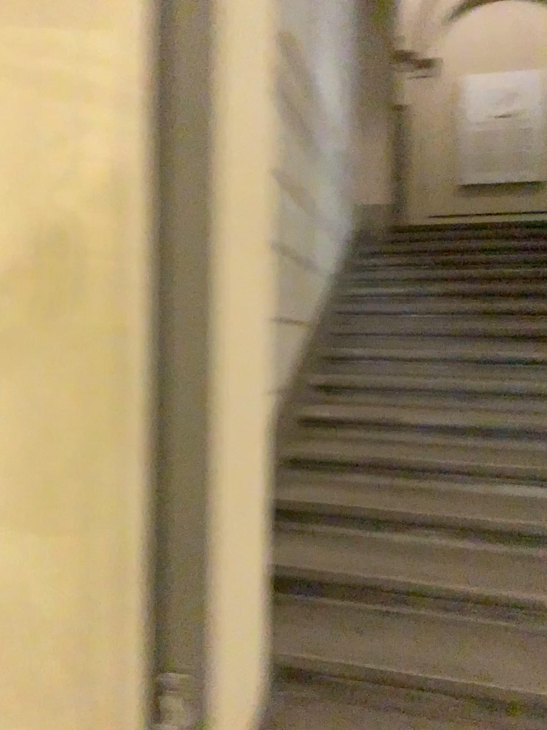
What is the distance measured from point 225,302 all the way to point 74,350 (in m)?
0.45

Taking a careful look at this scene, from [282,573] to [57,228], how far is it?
172 cm

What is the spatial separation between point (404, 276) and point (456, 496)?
260 centimetres

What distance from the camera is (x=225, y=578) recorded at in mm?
1356

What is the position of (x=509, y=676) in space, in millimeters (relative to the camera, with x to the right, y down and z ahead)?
(654, 870, 1698)

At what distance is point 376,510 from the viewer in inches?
93.8

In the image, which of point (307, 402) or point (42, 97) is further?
point (307, 402)

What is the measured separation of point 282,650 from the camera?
1836 mm

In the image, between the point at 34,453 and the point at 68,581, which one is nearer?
the point at 34,453

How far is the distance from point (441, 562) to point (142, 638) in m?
1.41

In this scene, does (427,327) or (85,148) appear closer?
(85,148)

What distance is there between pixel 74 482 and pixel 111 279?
26 centimetres

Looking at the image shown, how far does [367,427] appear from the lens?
9.46ft

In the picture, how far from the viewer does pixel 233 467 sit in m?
1.32

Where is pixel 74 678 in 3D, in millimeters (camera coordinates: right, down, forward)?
(-342, 537, 1040)

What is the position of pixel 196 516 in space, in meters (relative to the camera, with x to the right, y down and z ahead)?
(-0.10, 0.19, 0.76)

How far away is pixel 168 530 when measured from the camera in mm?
789

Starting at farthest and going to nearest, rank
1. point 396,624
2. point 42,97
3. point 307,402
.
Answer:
point 307,402 > point 396,624 > point 42,97

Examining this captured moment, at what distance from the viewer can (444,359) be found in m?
3.41

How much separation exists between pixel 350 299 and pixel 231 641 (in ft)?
10.6

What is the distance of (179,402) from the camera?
764 mm

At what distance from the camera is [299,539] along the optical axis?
90.0 inches

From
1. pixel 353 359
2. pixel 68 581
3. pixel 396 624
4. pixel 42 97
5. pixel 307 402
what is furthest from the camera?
pixel 353 359
